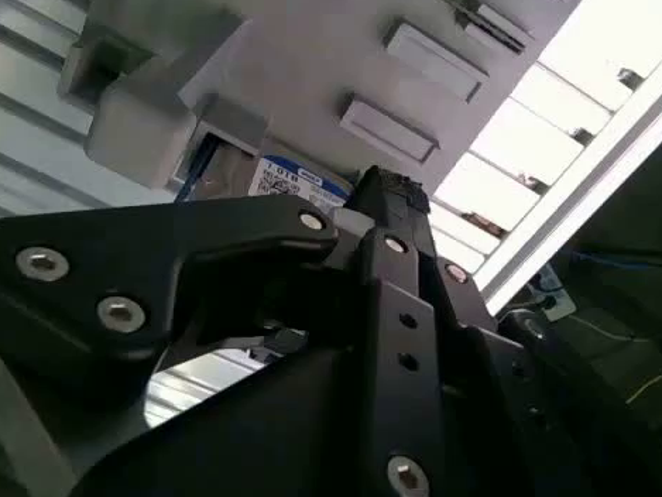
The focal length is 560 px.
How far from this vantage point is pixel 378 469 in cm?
6.3

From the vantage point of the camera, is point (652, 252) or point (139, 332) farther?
point (652, 252)

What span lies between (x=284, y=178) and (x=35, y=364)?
0.768 ft

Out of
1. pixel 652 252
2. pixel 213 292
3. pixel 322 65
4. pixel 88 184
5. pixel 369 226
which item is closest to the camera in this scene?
pixel 213 292

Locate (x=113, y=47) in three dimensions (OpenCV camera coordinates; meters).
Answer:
(-0.115, -0.107, 0.298)

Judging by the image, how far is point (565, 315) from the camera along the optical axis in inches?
55.62

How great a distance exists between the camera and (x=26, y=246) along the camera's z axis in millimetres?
74

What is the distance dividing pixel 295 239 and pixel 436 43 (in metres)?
0.217

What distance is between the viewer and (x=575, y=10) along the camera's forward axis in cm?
28.7

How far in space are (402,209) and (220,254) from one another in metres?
0.068

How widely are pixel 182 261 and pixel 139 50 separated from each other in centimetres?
25.6

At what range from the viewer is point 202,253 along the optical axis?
3.54 inches

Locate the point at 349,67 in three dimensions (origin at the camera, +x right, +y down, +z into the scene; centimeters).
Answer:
(1.0, -9.9, 30.2)

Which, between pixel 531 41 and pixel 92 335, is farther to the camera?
pixel 531 41

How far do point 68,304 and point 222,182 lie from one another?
20.0 centimetres

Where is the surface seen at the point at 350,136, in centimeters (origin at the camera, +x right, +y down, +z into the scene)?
(1.2, -6.5, 32.4)

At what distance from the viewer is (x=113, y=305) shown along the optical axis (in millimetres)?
72

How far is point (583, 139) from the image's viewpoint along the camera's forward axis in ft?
1.081

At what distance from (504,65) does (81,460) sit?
290mm

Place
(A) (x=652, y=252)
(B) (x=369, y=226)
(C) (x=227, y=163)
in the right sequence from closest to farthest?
(B) (x=369, y=226), (C) (x=227, y=163), (A) (x=652, y=252)

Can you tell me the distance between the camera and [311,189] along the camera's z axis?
30.3 cm

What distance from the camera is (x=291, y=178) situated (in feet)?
0.988

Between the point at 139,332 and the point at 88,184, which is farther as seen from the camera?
the point at 88,184
